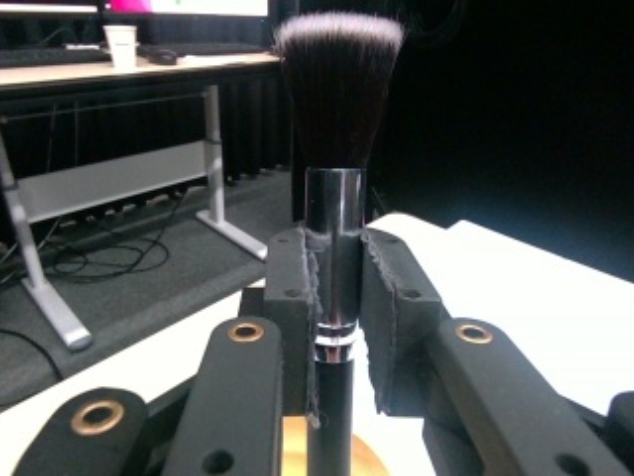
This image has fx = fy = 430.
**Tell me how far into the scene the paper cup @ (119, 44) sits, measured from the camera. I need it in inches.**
39.7 inches

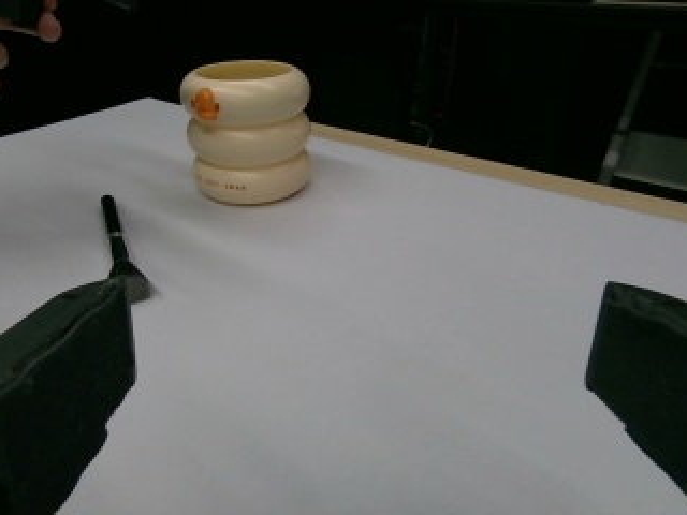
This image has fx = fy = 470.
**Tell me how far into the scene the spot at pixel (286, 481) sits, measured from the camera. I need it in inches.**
7.3 inches

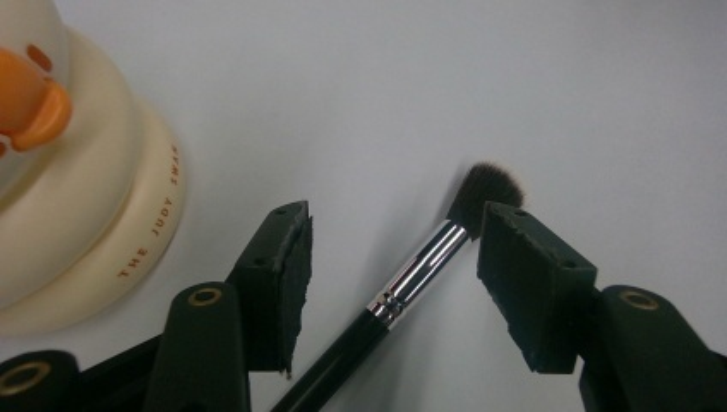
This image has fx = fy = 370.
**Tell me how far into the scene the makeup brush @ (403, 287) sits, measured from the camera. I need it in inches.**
5.4 inches

